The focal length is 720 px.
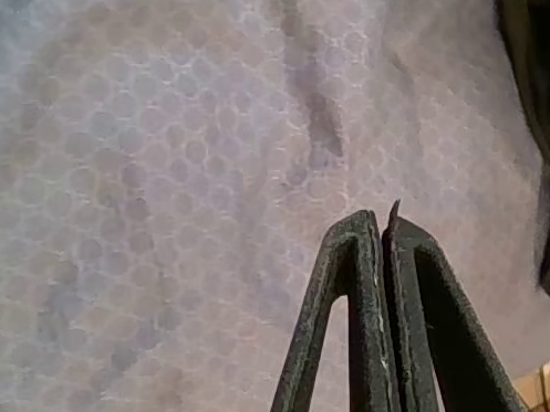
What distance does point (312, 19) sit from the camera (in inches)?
8.83

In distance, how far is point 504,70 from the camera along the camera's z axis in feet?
0.912

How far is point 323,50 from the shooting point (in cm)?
22.8

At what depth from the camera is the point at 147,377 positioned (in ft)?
0.697

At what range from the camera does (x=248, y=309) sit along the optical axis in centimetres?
22.6

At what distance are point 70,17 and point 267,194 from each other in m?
0.076

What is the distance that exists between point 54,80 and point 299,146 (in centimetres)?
7.7

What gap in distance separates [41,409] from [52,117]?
8.0 centimetres

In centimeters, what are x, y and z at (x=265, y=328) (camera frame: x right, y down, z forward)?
(-0.3, 4.0, 23.1)

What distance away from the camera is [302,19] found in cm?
22.2

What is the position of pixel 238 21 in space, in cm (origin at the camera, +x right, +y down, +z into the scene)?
(-1.0, -5.3, 21.1)

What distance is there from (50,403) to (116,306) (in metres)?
0.032

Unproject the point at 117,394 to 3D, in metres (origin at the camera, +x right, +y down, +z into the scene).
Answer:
(-0.046, 0.055, 0.209)

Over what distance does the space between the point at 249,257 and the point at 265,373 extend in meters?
0.043

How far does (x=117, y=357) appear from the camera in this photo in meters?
0.206

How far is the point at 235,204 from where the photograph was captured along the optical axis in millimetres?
217

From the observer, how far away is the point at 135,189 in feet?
0.653

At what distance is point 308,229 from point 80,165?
7.7cm
